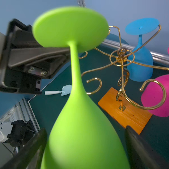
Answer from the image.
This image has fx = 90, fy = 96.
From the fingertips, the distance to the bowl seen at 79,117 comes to 29mm.
